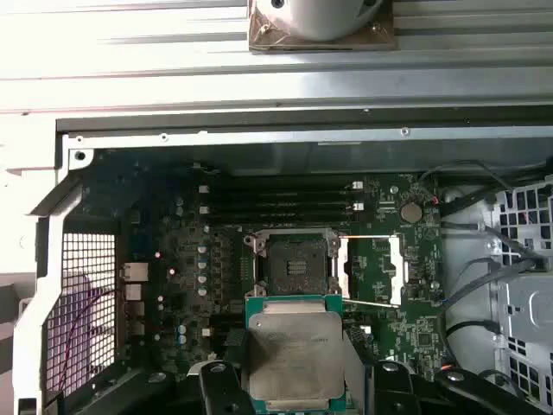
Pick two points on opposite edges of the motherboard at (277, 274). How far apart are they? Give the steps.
Actual size ~ 28.2 cm
Opposite edges: (149, 274), (441, 274)
Size in pixels = 441 - 149 = 292 px
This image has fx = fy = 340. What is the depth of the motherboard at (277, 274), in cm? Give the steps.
Depth = focal length * actual size / size in pixels = 340 * 28.2 / 292 = 32.8 cm
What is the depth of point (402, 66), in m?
0.374
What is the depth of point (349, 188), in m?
0.337
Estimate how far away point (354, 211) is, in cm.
33.4
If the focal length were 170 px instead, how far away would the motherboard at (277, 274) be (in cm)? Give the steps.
Depth = focal length * actual size / size in pixels = 170 * 28.2 / 292 = 16.4 cm
